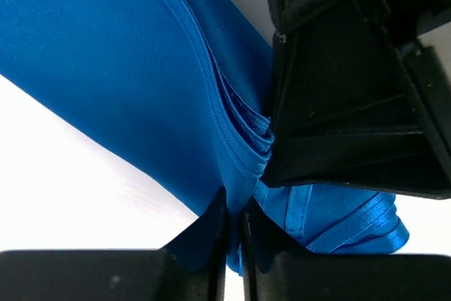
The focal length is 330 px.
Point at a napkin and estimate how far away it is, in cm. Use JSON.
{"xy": [124, 81], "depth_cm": 14.0}
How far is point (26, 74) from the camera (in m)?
0.143
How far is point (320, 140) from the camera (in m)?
0.109
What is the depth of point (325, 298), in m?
0.031
